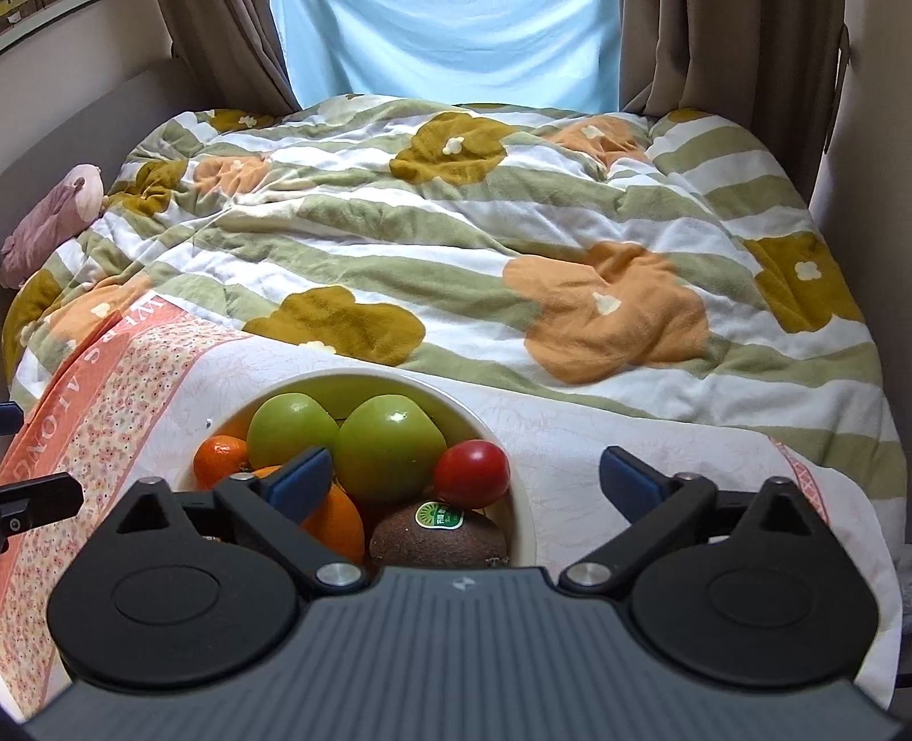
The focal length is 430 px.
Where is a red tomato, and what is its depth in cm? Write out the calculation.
Position in the image: (473, 472)
Endpoints: (434, 474), (509, 474)
Apparent size = 509 - 434 = 75 px
Real size ≈ 3.3 cm
Depth = focal length * real size / apparent size = 430 * 3.3 / 75 = 18.9 cm
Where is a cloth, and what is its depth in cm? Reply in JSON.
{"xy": [159, 377], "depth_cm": 29.6}
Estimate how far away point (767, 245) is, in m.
0.59
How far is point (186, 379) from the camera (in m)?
0.29
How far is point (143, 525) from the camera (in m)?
0.07
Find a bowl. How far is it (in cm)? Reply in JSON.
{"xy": [340, 389], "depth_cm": 23.8}
